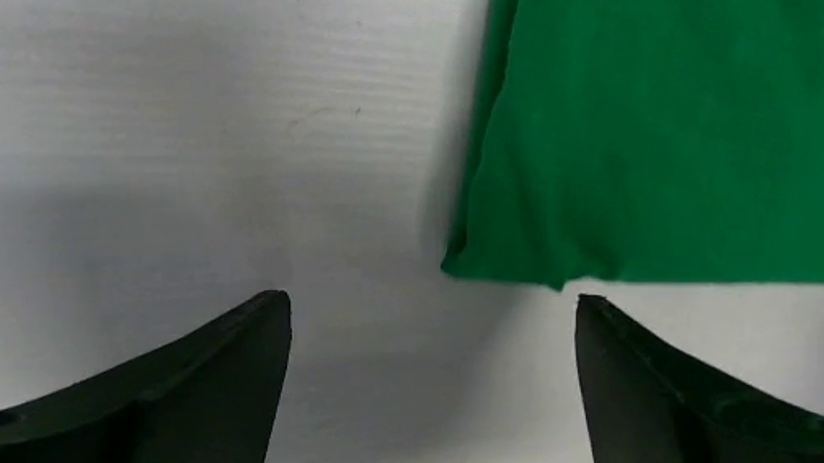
Does the green cloth near (731, 90) lie left or right of the jaws? Tell me briefly.
Answer: For the green cloth near (731, 90), it's right.
How far does the green cloth near (731, 90) lie from the point of view of this shot? Roughly is fine. Tell me briefly.
Answer: 17 cm.
